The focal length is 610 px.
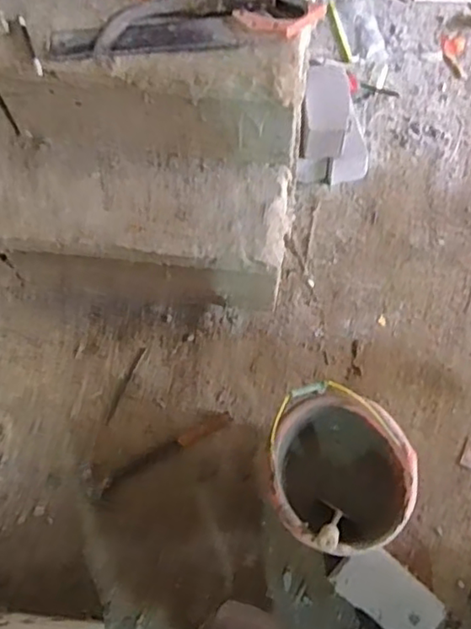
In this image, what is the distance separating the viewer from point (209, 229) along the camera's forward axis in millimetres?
1315

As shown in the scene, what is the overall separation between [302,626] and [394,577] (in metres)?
0.225

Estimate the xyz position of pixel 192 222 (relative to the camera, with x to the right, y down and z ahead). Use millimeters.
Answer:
(-91, -194, 1322)

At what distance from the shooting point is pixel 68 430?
136.6 centimetres

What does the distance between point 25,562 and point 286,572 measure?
21.50 inches

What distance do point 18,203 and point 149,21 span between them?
46.2cm

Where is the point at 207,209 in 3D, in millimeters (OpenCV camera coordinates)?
(-59, -224, 1338)

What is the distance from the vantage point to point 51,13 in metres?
1.267

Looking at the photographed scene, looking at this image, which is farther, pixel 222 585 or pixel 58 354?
pixel 58 354

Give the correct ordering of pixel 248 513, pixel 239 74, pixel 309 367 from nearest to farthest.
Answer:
1. pixel 239 74
2. pixel 248 513
3. pixel 309 367

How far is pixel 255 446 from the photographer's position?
1.366 m

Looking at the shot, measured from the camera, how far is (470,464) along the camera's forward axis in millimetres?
1334

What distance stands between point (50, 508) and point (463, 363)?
3.261ft

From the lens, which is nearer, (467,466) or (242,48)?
(242,48)

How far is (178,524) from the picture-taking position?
50.91 inches

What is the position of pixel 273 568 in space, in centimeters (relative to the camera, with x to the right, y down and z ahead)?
(7.9, 52.9, 125.0)

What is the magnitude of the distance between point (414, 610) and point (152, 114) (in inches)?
42.97

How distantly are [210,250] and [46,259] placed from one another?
38.5 cm

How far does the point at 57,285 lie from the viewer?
4.847 feet

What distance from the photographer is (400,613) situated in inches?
44.07

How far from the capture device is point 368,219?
1596 millimetres

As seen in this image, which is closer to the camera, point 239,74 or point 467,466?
point 239,74

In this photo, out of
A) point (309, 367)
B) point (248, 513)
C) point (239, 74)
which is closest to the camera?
point (239, 74)
